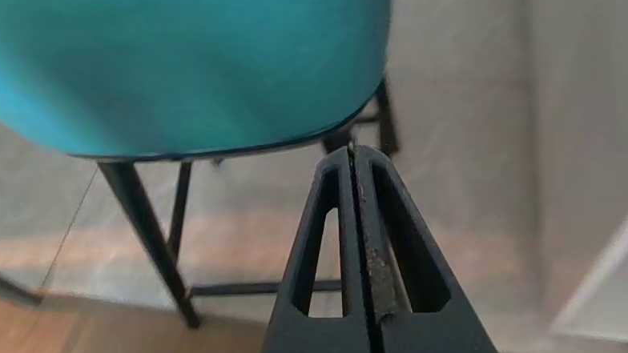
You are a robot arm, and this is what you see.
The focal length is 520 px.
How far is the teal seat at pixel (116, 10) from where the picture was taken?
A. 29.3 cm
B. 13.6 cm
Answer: A
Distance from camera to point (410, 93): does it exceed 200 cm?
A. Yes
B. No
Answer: B
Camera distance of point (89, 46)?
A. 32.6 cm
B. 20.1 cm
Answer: A
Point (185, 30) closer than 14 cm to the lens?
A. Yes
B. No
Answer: B
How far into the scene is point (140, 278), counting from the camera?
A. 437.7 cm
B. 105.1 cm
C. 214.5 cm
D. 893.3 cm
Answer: B
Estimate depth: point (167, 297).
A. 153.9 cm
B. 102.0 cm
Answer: B
